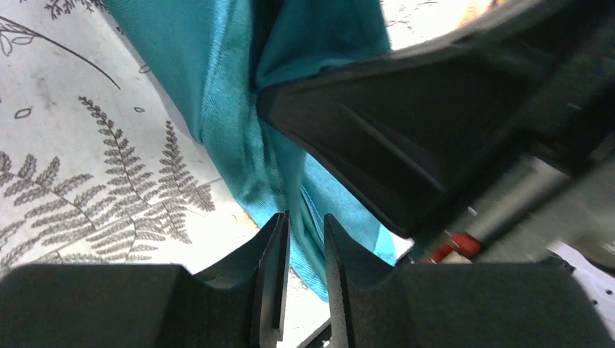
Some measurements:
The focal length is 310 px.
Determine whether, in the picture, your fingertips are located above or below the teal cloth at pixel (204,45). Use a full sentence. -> The fingertips appear below the teal cloth at pixel (204,45) in the picture.
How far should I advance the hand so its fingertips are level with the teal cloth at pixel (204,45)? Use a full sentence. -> In the gripper's forward direction, the gap from the tips to the teal cloth at pixel (204,45) measures 2.1 cm.
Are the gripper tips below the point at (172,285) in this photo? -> No.
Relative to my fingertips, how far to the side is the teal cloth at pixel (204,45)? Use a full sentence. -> To be in line with the teal cloth at pixel (204,45), the fingertips should slide 3.4 cm to the left.
